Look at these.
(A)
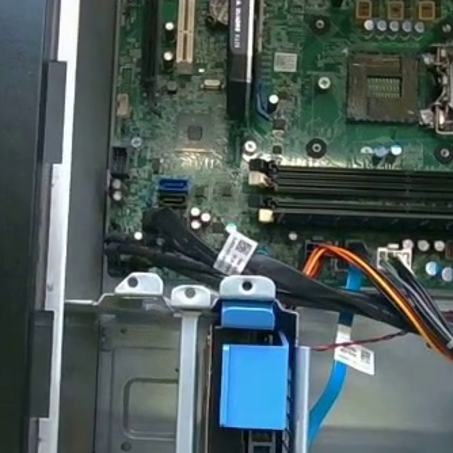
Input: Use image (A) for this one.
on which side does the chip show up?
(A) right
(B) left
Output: A
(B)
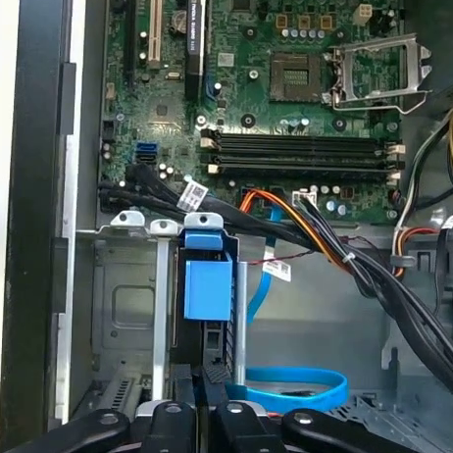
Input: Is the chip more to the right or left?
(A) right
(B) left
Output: A
